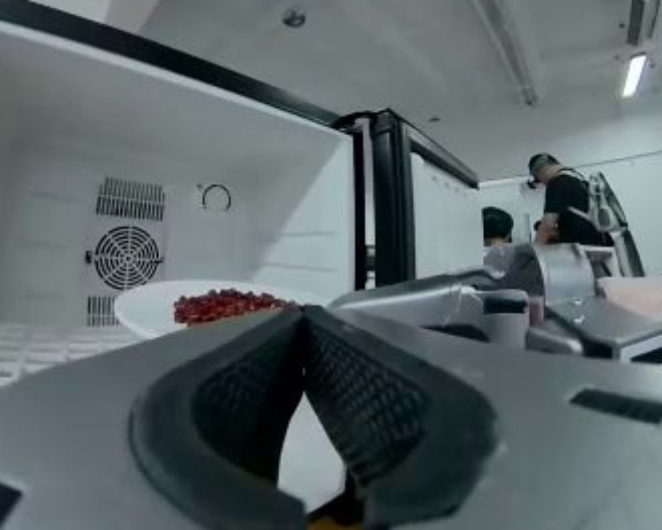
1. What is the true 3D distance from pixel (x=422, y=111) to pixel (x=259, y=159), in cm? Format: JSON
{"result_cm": 520}
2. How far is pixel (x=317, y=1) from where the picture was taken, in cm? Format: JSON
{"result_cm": 217}
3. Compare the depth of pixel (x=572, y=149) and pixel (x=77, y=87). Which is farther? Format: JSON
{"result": "pixel (x=572, y=149)"}
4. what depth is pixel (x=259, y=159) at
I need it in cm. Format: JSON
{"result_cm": 36}
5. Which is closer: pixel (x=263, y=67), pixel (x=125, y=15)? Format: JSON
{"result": "pixel (x=125, y=15)"}
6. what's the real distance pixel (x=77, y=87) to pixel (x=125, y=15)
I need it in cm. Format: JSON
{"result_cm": 154}
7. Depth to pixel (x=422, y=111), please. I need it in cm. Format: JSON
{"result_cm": 464}
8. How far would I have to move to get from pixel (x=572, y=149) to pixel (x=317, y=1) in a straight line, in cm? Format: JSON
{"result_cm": 468}
